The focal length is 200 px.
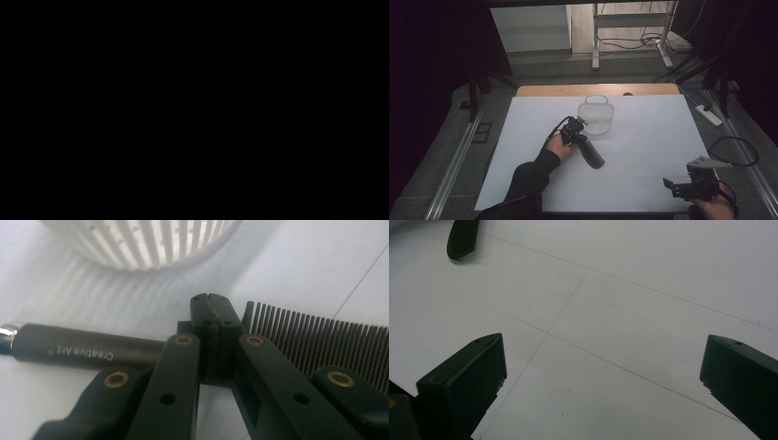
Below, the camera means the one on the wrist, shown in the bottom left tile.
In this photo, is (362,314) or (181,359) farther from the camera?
(362,314)

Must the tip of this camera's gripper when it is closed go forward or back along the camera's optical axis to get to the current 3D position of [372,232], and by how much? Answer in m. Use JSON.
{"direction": "forward", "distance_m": 0.023}

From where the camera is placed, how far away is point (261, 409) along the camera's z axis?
62 millimetres

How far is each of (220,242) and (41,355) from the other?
0.376 feet

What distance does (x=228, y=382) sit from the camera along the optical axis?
9.2 cm

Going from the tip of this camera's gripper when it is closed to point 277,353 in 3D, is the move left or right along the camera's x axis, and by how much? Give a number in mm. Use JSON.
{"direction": "right", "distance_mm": 26}

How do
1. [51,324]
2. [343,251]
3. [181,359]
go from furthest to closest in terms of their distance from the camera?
[343,251] > [51,324] > [181,359]

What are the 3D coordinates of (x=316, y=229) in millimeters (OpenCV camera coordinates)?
(78, -65, 127)

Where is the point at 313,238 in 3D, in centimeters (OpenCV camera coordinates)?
(7.6, -5.9, 12.6)

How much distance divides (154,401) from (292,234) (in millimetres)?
131

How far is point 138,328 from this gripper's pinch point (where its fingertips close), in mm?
36

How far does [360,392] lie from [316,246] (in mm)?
103

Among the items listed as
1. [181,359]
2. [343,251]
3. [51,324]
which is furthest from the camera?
[343,251]

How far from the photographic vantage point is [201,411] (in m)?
0.106

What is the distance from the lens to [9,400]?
10.0cm

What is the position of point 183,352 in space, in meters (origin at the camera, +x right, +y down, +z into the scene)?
(-0.004, 0.008, 0.073)

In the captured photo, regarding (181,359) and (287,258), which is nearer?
(181,359)

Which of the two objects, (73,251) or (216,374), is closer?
(216,374)

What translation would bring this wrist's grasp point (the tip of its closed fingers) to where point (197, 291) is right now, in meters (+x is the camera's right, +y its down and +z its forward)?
(-0.003, -0.017, 0.008)

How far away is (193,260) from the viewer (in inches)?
4.63

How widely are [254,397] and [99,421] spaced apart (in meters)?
0.047

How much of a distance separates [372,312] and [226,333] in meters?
0.105

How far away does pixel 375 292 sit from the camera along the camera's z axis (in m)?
0.124

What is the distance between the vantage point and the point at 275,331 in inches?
4.20

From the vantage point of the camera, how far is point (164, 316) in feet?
0.368

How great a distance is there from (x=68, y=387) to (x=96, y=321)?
3.7 centimetres

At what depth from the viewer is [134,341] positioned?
9.4 centimetres
